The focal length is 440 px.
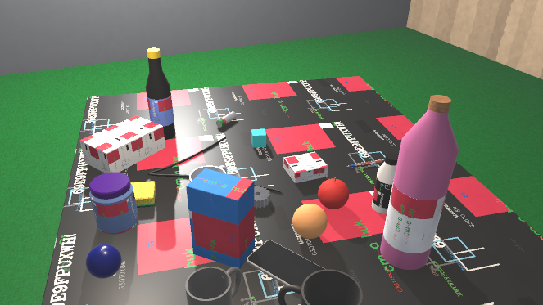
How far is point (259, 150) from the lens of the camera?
1129 millimetres

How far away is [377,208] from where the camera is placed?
3.003ft

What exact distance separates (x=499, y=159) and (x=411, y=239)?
1.946 metres

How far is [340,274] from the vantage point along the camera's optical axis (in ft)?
2.121

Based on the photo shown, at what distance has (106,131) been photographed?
42.27 inches

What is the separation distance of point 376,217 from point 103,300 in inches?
20.96

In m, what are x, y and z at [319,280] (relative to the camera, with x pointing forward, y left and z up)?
(0.655, -0.071, -0.193)

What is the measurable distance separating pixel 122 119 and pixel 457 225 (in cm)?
91.6

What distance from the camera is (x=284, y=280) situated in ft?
2.433

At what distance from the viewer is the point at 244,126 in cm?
124.4

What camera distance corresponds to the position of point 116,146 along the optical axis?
1.011 metres

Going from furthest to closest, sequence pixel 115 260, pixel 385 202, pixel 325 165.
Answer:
pixel 325 165 > pixel 385 202 > pixel 115 260

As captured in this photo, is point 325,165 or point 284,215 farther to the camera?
point 325,165

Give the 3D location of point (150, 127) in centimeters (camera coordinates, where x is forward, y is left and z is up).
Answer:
(109.2, 29.6, 5.9)

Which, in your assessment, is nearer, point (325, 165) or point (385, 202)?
point (385, 202)

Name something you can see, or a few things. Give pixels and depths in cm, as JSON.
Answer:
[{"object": "gear", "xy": [261, 197], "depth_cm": 92.6}, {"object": "bottle", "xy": [159, 95], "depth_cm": 110.5}, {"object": "ball", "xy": [103, 261], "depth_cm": 72.3}, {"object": "box", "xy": [123, 145], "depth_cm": 101.9}]

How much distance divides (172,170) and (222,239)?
13.50 inches

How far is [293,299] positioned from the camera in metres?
0.717
